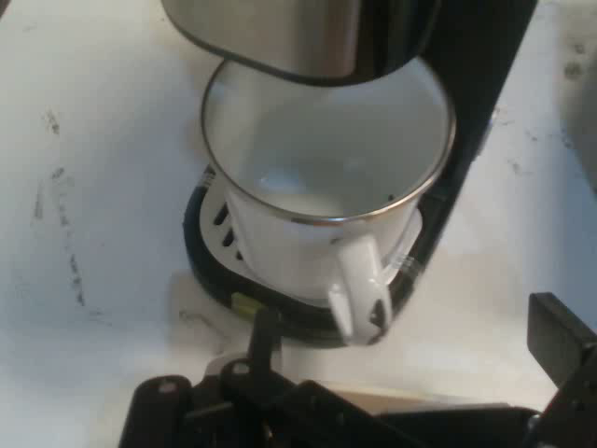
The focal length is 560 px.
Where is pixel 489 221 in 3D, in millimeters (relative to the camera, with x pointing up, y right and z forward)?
(1, 97, 289)

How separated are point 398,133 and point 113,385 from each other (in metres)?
0.159

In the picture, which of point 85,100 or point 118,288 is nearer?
point 118,288

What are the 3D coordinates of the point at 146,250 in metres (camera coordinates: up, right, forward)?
(-0.013, -0.074, 0.276)

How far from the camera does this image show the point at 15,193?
0.290 meters

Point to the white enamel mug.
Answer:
(322, 200)

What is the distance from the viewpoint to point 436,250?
28.0cm

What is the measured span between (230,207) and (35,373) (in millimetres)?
121

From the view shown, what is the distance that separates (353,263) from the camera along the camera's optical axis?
0.183 metres

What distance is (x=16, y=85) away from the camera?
1.067ft

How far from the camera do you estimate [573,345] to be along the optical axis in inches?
5.52

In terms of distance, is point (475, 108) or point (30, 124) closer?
point (475, 108)

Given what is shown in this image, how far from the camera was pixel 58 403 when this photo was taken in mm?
240

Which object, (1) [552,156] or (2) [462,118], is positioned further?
(1) [552,156]

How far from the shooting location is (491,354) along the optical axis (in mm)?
255

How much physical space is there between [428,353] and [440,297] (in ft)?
0.093

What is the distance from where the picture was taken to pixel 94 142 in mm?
307

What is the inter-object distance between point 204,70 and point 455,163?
0.532 feet
